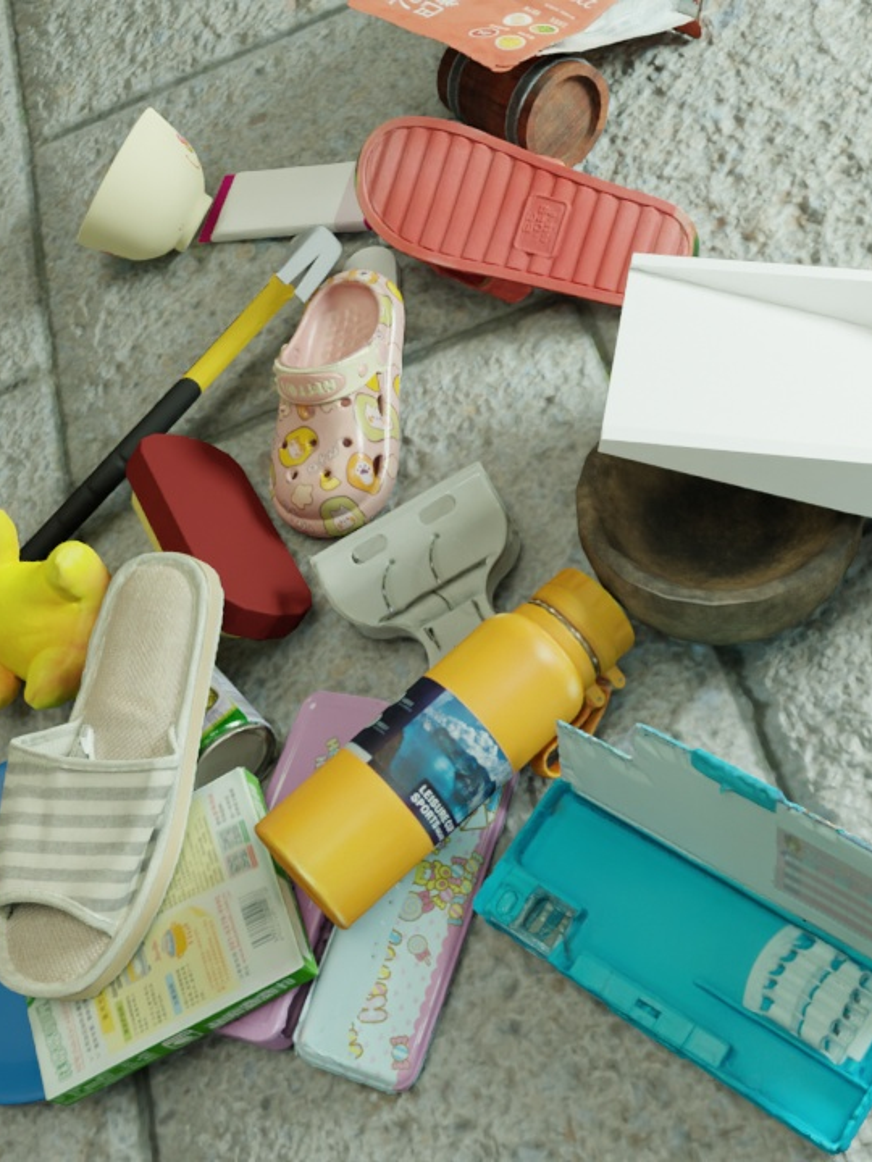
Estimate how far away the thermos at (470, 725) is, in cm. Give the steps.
Opposite edges: (303, 891), (622, 608)
Real size parallel to the image plane ≈ 24.0 cm
Size in the image = √((622 - 303)² + (891 - 608)²) = 426 px
Focal length ≈ 1480 px
Distance = focal length × real size / size in the image = 1480 × 24.0 / 426 = 83.4 cm
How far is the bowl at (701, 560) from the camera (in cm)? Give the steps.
Opposite edges: (574, 498), (849, 567)
Real size parallel to the image plane ≈ 16.4 cm
Size in the image = √((849 - 574)² + (567 - 498)²) = 284 px
Distance = focal length × real size / size in the image = 1480 × 16.4 / 284 = 85.5 cm
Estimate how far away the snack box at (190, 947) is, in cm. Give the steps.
Opposite edges: (28, 1019), (288, 883)
Real size parallel to the image plane ≈ 16.8 cm
Size in the image = √((288 - 28)² + (1019 - 883)²) = 293 px
Distance = focal length × real size / size in the image = 1480 × 16.8 / 293 = 84.9 cm
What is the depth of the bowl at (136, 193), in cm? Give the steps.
Opposite edges: (161, 115), (92, 249)
Real size parallel to the image plane ≈ 11.8 cm
Size in the image = √((161 - 92)² + (249 - 115)²) = 151 px
Distance = focal length × real size / size in the image = 1480 × 11.8 / 151 = 115.7 cm
